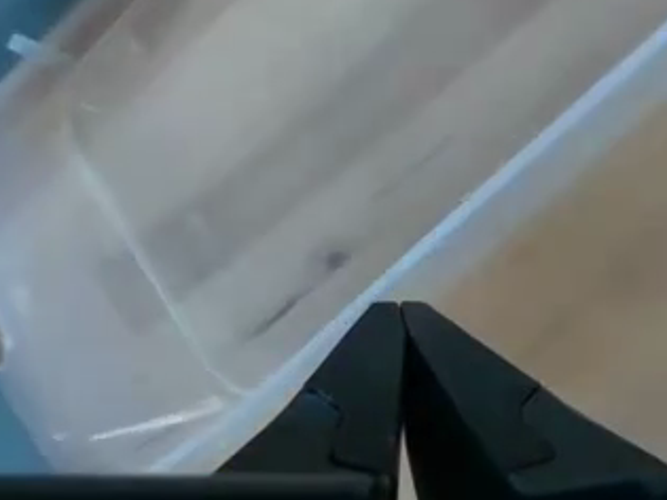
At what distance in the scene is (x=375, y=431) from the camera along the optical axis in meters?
0.07

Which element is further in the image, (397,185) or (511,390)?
(397,185)

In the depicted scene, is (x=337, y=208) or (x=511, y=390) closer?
(x=511, y=390)

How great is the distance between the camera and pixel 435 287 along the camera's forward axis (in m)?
0.18

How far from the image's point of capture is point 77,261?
20.6cm

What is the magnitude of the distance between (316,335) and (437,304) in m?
0.03

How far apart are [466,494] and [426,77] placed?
0.13 m

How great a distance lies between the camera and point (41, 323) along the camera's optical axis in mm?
211

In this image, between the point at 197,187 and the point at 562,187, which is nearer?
the point at 562,187

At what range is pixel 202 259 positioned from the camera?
0.640 feet

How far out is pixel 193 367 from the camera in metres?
0.20

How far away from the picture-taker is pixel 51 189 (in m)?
0.21

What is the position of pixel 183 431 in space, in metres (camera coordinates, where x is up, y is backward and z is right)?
(-0.052, -0.200, -0.043)

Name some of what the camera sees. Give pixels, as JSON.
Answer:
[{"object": "clear bin", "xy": [291, 104]}]

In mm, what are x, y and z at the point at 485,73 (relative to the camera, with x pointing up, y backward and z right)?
(45, -172, 39)

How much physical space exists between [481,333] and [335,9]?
9.4 cm

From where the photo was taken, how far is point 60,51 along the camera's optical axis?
0.20 meters

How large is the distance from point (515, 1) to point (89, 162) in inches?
5.04
